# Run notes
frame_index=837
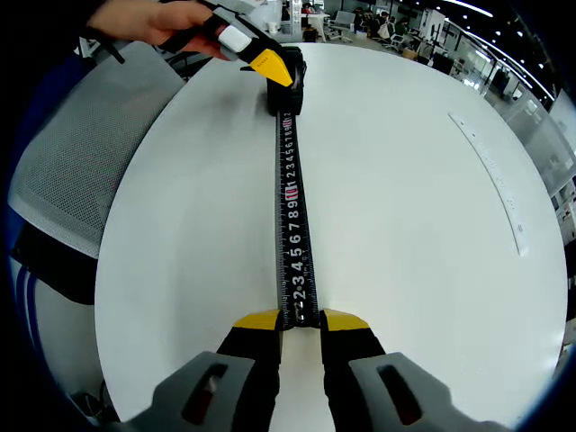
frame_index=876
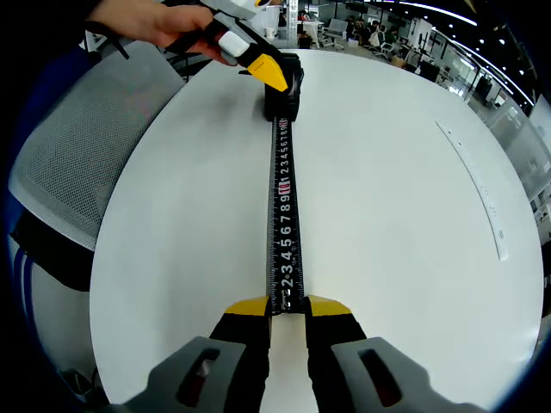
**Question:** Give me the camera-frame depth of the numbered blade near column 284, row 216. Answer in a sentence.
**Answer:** Seen from the camera, the numbered blade near column 284, row 216 lies at a depth of 13.7 centimetres.

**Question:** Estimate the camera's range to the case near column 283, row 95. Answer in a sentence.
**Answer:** The camera depth at the case near column 283, row 95 is 18.6 centimetres.

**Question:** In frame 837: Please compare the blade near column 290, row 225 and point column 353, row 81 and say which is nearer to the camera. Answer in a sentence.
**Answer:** Between the blade near column 290, row 225 and point column 353, row 81, the one that comes first in depth is the blade near column 290, row 225.

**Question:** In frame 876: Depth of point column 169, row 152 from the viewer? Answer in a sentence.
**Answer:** Looking through the camera, point column 169, row 152 is about 20.5 centimetres away.

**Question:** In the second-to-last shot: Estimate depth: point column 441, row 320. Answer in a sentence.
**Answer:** The z-distance from the camera to point column 441, row 320 is 11.6 centimetres.

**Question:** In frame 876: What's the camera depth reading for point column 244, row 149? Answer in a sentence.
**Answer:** Along the camera's viewing axis, point column 244, row 149 is 19.9 centimetres out.

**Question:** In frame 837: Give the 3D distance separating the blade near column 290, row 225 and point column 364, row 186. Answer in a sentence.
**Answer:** The actual distance between the blade near column 290, row 225 and point column 364, row 186 is close to 8.6 centimetres.

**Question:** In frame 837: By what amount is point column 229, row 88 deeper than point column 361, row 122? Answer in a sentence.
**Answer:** The difference in camera distance, point column 229, row 88 minus point column 361, row 122, is 5.5 centimetres.

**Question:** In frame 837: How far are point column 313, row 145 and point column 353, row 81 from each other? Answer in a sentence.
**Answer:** The segment joining point column 313, row 145 and point column 353, row 81 has a length of 21.3 centimetres.

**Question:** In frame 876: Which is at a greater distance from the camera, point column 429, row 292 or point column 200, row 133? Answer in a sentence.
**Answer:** Looking at point column 429, row 292 and point column 200, row 133, the one further back is point column 200, row 133.

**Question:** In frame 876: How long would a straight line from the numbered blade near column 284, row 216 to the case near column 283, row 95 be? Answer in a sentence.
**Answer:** Measured point to point, the numbered blade near column 284, row 216 and the case near column 283, row 95 are 14.9 centimetres apart.

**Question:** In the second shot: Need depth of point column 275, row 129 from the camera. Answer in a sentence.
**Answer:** The photo places point column 275, row 129 at a depth of 19.6 centimetres.

